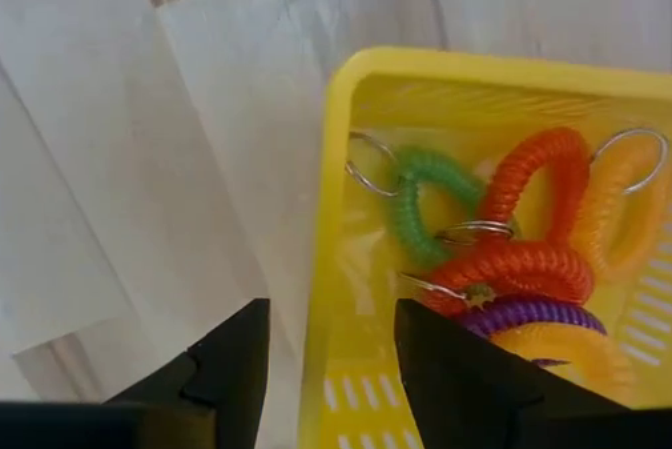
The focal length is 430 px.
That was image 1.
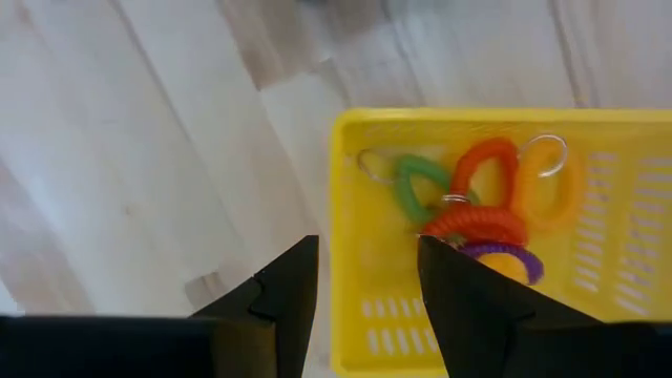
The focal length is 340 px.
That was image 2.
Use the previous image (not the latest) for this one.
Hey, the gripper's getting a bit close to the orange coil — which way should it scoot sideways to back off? Left
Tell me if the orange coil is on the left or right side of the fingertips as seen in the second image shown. Right
